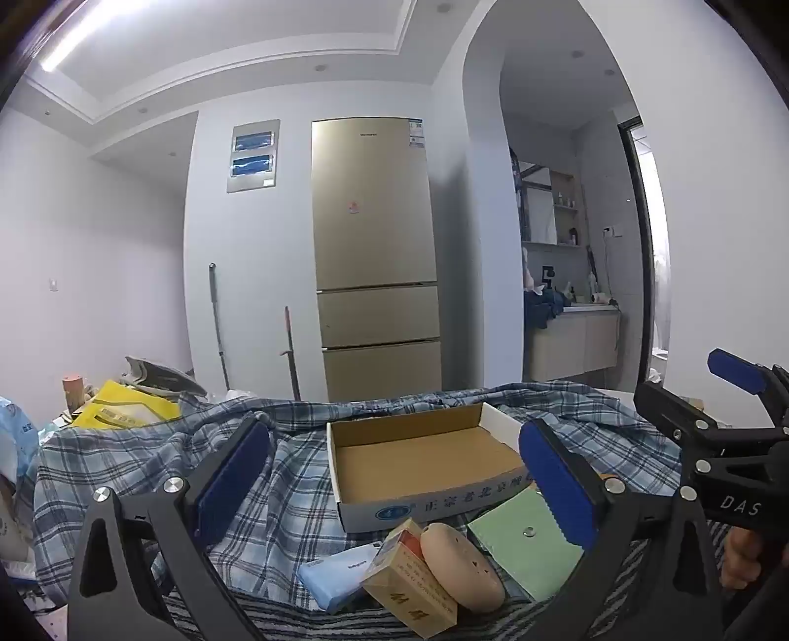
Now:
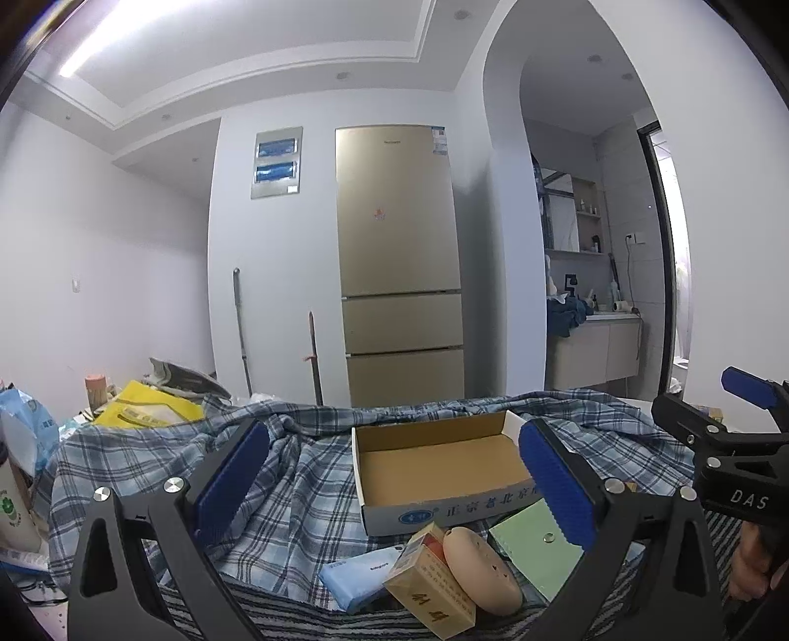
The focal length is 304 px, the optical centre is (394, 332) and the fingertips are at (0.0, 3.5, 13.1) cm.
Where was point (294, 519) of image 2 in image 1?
[271, 518]
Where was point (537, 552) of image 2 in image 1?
[518, 547]
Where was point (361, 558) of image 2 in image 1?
[339, 556]
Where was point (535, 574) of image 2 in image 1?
[516, 570]
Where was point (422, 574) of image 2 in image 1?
[399, 573]
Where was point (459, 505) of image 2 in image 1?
[437, 499]
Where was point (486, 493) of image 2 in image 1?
[464, 487]
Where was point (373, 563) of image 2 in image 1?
[351, 561]
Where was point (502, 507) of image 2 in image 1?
[481, 500]
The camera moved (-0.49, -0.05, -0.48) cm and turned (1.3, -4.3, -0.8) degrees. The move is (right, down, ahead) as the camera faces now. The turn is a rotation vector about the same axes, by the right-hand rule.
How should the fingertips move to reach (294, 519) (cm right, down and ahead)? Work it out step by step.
In image 1: (271, 518)
Lens distortion: too large to triangulate
Depth ≈ 23.7 cm
Right of the camera ≈ -9.4 cm
Down from the camera ≈ 17.7 cm
From the fingertips = (right, down, depth) - fingertips = (-9.4, 17.7, 23.7) - (0.0, 3.5, 13.1) = (-9.4, 14.2, 10.6) cm
If I closed now, would that point be between the fingertips? no
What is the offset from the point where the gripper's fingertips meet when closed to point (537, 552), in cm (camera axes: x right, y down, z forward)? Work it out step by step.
In image 1: (518, 547)
Lens distortion: too large to triangulate
Depth ≈ 16.5 cm
Right of the camera ≈ 10.8 cm
Down from the camera ≈ 16.6 cm
From the fingertips = (right, down, depth) - fingertips = (10.8, 16.6, 16.5) - (0.0, 3.5, 13.1) = (10.8, 13.1, 3.4) cm
If I closed now, would that point be between the fingertips? no
